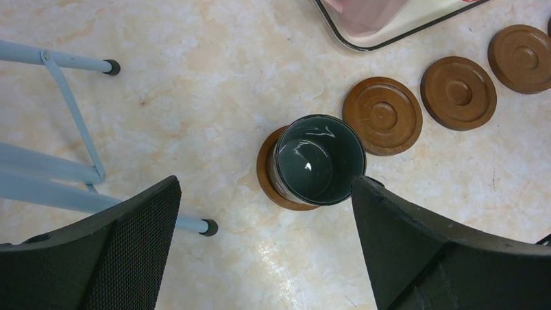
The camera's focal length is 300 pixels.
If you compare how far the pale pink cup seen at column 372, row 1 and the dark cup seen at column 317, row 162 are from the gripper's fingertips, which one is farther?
the pale pink cup
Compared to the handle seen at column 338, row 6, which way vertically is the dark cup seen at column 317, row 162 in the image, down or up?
down
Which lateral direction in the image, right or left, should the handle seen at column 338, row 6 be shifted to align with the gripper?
left
